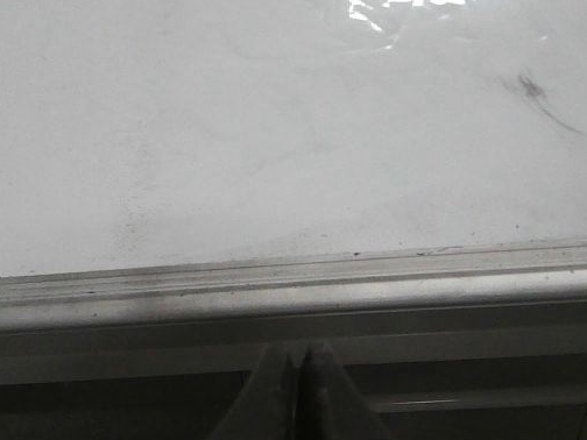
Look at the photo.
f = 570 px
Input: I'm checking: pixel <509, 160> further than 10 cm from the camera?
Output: yes
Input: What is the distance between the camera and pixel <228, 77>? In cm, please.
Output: Looks like 21.5 cm.
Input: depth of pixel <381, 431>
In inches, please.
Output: Roughly 3.2 in.
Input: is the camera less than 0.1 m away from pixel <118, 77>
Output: no
